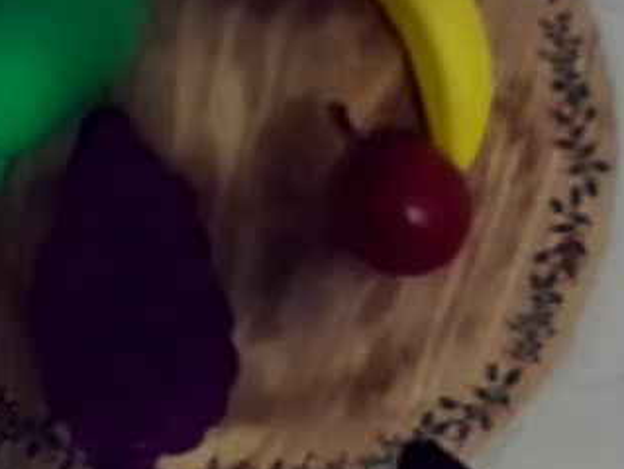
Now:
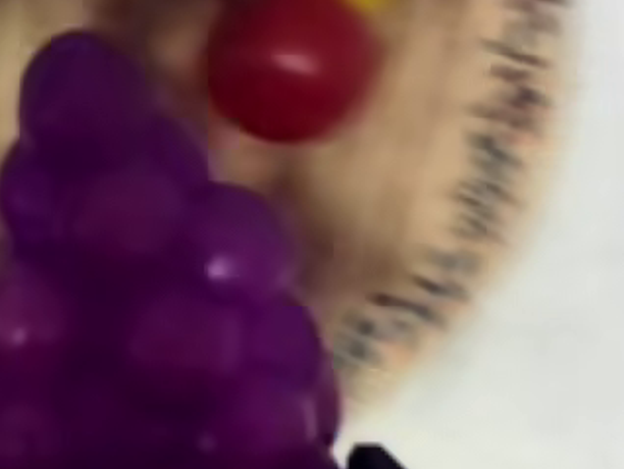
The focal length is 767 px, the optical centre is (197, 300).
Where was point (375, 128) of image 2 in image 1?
[458, 263]
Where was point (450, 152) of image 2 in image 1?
[514, 291]
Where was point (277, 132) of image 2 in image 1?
[395, 267]
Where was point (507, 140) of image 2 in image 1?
[556, 281]
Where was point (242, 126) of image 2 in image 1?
[367, 258]
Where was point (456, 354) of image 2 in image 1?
[491, 446]
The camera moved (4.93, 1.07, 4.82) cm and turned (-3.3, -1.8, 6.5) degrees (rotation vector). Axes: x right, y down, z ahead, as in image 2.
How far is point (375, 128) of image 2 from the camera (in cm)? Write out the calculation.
Same point in image 1: (458, 263)
Lens distortion: too large to triangulate
Depth by eye ≈ 22.2 cm
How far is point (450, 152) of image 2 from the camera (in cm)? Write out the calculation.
Same point in image 1: (514, 291)
Lens distortion: too large to triangulate
Depth by eye ≈ 22.4 cm
